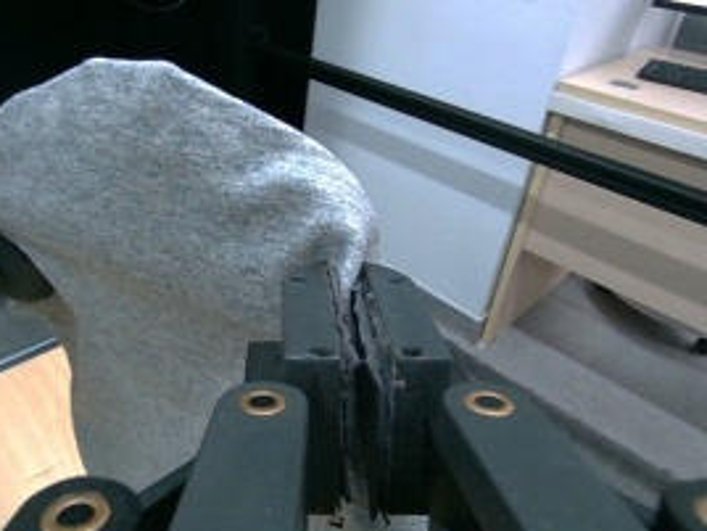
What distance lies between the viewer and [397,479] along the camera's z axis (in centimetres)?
8.2

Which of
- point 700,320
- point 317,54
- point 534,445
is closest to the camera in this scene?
point 534,445

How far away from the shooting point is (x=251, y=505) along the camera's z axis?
54mm

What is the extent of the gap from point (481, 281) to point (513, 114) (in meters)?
0.45

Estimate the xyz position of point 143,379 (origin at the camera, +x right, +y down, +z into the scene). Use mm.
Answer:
(-63, 34, 166)

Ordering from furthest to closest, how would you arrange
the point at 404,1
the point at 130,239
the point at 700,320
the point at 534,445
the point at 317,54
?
the point at 317,54, the point at 404,1, the point at 700,320, the point at 130,239, the point at 534,445

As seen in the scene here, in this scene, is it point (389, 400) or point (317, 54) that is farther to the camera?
point (317, 54)

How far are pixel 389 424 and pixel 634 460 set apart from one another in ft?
4.88

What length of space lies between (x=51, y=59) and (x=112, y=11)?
0.17 metres

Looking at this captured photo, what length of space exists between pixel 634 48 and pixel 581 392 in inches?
35.01

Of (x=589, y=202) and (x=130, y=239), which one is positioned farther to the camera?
(x=589, y=202)

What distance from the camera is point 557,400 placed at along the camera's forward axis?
4.908ft

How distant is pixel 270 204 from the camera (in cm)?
12.2

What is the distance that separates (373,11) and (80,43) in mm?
724

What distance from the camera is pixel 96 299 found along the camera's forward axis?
164 millimetres

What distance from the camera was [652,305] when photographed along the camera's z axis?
132.8 centimetres

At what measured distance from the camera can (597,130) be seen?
1247mm

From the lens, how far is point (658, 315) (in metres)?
1.75

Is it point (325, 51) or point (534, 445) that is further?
point (325, 51)

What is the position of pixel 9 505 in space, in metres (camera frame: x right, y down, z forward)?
(-0.296, 0.207, 0.457)

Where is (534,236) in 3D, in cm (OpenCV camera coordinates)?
(43.9, -7.1, 146.7)

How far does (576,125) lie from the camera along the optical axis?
1.27m

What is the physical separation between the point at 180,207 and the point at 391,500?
0.08 m
